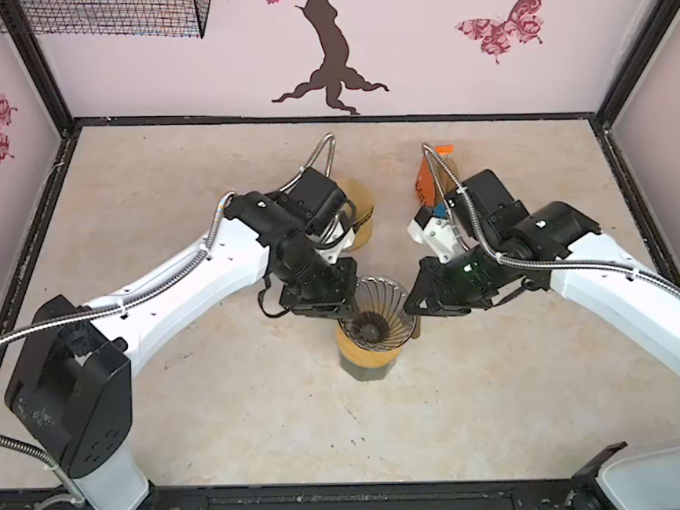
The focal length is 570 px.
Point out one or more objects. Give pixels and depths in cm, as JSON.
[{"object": "brown paper filter stack holder", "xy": [432, 184], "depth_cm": 101.3}, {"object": "grey glass server with knob", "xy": [365, 373], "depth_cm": 85.9}]
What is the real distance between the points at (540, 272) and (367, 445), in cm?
41.4
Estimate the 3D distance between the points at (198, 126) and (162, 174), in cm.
15.2
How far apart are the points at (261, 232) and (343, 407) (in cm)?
41.6
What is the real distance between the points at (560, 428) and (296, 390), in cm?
39.4
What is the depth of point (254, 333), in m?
0.93
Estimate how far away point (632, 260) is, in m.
0.53
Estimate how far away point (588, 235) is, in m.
0.56
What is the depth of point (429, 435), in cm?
83.0
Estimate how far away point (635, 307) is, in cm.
49.6
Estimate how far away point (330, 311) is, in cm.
72.1
